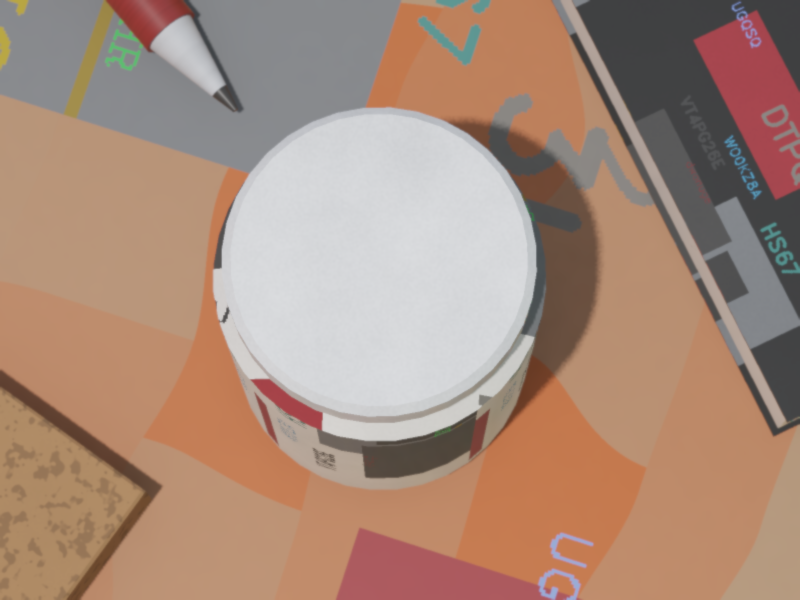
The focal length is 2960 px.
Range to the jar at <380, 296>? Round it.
About 26 in
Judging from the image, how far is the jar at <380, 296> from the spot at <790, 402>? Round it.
About 6 in
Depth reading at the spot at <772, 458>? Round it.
About 30 in
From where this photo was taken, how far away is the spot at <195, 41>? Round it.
About 31 in
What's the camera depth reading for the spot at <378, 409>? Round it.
About 25 in
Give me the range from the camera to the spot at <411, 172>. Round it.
About 26 in
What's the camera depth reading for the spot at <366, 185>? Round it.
About 26 in
